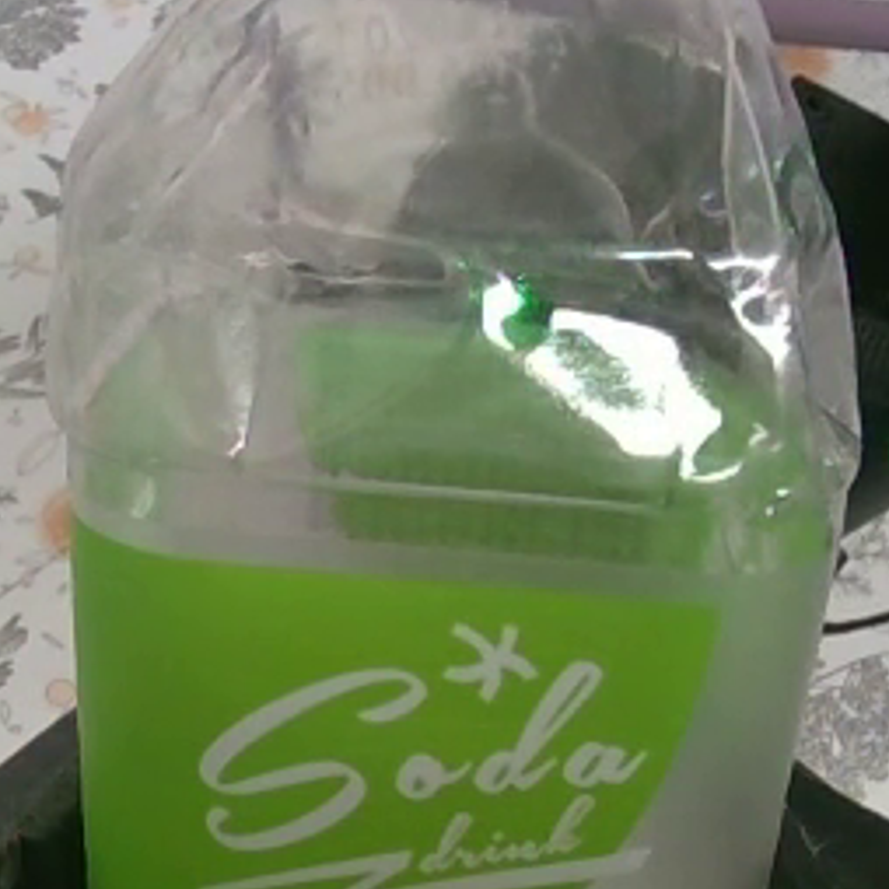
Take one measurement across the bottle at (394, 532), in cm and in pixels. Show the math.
True size ≈ 4.9 cm
Opposite edges: (78, 532), (838, 532)
Size in the image = 838 - 78 = 760 px
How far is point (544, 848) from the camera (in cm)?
8.7
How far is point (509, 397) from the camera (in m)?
0.080
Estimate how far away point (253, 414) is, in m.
0.082
